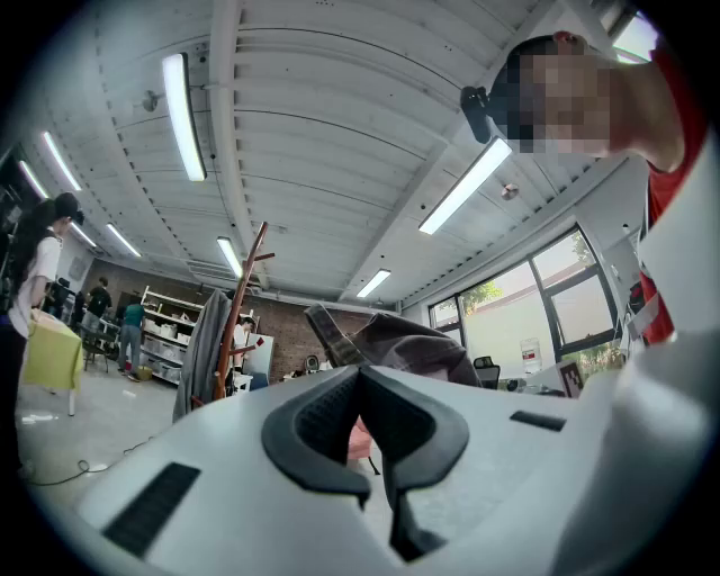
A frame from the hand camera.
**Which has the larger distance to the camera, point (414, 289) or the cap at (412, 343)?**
Point (414, 289)

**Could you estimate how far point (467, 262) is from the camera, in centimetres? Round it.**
298 centimetres

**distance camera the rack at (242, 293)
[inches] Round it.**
23 inches

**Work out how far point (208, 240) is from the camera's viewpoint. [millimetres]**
2470 millimetres

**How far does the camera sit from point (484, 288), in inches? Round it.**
117 inches

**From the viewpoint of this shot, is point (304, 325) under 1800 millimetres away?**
No

